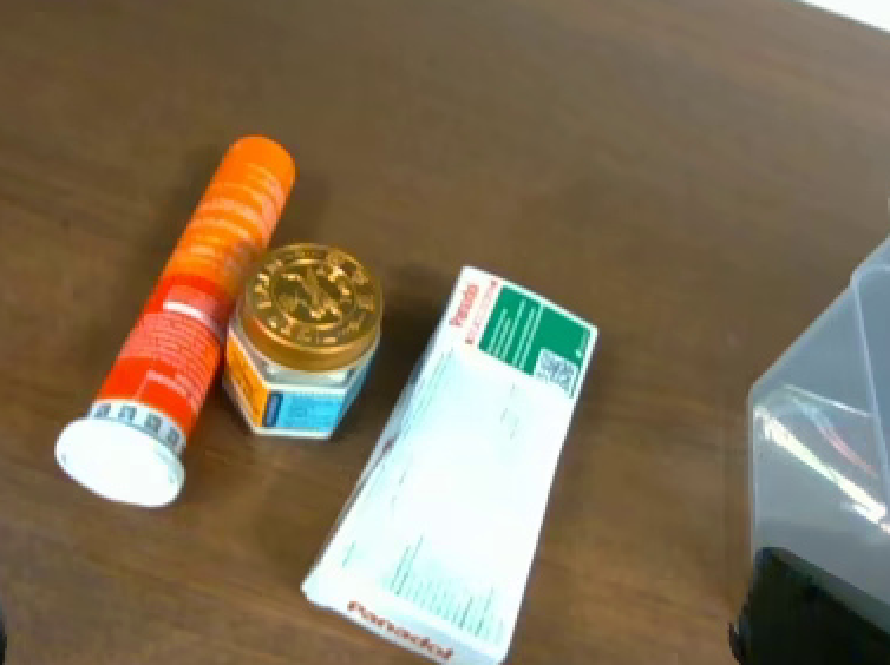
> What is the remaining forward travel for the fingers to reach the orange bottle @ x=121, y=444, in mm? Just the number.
92
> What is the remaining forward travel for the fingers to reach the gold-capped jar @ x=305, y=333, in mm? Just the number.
111
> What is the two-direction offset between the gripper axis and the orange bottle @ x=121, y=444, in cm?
left 6.6, then down 4.2
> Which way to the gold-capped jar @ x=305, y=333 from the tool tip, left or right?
left
